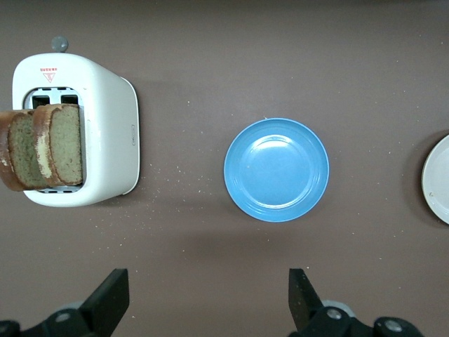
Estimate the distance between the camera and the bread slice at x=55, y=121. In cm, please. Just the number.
32

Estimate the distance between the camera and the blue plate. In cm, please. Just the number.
53

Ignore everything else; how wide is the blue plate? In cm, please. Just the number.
20

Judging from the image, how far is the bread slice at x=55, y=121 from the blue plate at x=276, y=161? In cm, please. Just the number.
37

